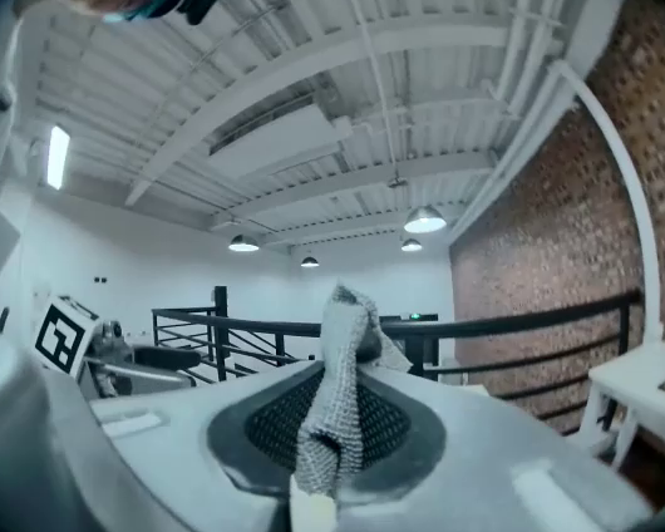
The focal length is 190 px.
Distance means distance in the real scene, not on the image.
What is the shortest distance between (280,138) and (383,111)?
1.006 meters

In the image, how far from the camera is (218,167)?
1.938m

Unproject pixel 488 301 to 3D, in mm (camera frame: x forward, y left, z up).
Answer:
(2895, -2902, -663)

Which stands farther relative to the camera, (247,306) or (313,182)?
(247,306)

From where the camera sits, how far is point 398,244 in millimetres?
5896

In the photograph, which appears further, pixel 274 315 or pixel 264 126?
pixel 274 315

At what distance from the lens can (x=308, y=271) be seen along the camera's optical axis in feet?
22.022

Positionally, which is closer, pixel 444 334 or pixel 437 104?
pixel 444 334

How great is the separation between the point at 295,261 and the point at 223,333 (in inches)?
172.83

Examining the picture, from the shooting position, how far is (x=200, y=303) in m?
3.596

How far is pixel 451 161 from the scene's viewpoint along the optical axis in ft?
7.420

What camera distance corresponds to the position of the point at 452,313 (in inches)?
207.45

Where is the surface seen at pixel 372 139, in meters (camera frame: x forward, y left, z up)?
(2.119, -0.499, 1.604)

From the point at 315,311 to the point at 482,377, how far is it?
515.7 cm

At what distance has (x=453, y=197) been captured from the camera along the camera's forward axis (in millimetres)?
3633

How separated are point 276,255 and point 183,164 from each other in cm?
418.6

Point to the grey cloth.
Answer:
(338,385)

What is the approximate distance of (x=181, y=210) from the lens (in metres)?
3.203
